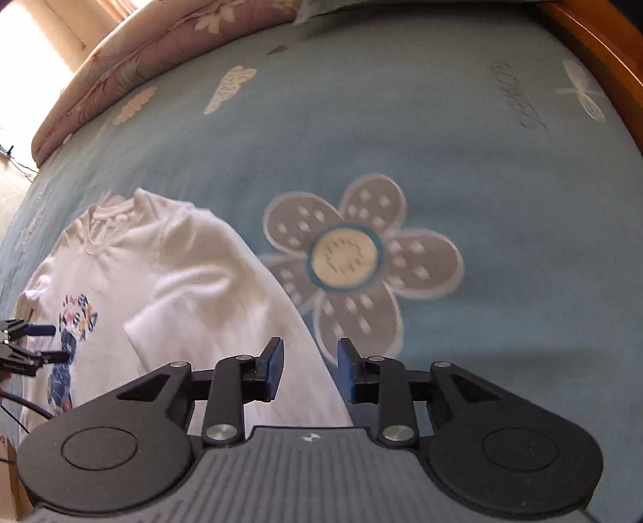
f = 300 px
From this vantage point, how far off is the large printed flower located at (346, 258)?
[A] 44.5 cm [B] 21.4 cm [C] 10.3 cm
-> B
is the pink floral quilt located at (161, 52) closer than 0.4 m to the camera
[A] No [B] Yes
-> A
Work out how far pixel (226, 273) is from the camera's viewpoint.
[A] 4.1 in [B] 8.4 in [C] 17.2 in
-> B
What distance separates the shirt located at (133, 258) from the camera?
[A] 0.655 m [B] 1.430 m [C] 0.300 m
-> C
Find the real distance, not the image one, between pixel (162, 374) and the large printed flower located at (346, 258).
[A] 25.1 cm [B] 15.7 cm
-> B
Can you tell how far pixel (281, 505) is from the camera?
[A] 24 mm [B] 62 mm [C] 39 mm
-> C
